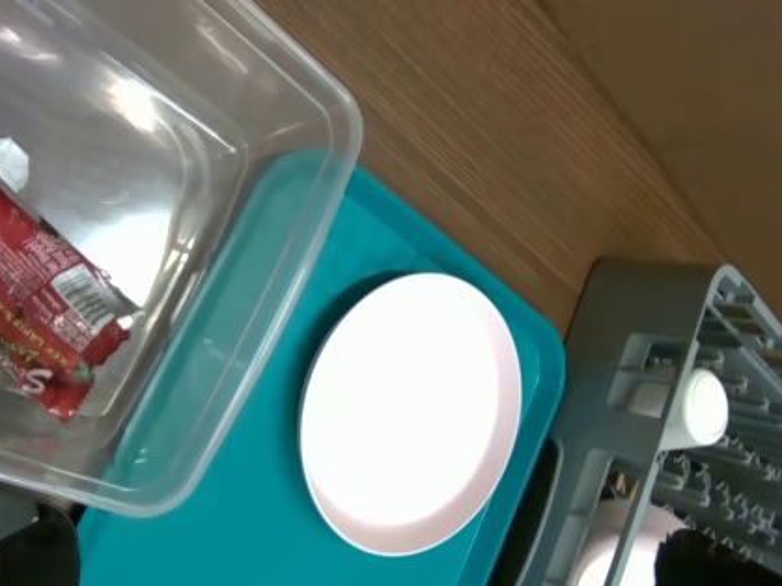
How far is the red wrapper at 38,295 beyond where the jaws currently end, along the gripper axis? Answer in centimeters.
17.1
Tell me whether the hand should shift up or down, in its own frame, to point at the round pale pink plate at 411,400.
down
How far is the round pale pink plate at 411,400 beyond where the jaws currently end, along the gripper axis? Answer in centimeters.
28.3
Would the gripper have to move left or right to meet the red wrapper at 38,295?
left
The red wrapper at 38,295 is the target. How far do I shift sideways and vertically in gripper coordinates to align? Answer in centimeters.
left 14.3, down 2.6
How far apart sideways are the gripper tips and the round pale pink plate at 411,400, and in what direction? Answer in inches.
right 1.1
